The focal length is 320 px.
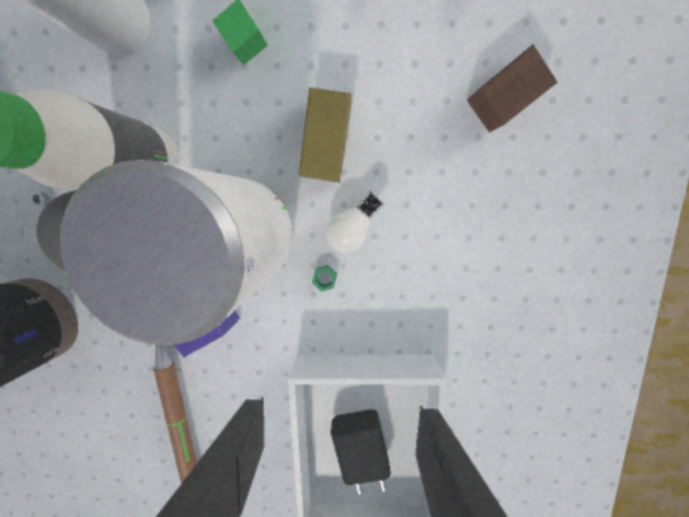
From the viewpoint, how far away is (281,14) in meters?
0.205

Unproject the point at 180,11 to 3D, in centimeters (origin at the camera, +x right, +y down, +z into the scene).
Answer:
(-10.4, -15.5, 20.6)

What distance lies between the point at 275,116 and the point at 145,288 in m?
0.143

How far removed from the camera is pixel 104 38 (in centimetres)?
18.8

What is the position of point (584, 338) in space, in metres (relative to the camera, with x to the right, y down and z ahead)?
(0.173, 0.058, 0.236)

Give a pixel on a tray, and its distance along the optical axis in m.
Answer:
[398, 416], 0.248 m

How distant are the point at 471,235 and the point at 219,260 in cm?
17.1

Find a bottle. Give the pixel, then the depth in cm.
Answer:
[48,134], 13.4 cm

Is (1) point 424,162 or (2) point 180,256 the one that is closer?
(2) point 180,256

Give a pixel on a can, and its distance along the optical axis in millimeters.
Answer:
(171, 247), 120 millimeters

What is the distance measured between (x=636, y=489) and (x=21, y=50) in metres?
1.802

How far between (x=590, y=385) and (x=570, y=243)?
110 mm

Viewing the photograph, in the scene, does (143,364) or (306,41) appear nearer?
(306,41)

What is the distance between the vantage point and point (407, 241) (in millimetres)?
228

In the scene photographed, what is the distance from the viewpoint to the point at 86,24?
174mm

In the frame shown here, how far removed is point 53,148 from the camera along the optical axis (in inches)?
5.36

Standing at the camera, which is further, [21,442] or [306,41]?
[21,442]

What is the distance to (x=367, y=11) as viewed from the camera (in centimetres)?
20.4

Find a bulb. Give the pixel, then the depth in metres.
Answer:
(352, 225), 0.202 metres

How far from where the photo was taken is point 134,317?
0.411 feet

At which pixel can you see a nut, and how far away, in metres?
[324, 285], 0.230 metres

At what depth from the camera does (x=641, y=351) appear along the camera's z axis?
0.237 metres

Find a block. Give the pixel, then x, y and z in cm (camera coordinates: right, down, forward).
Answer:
(324, 134), at (-1.2, -7.3, 19.3)
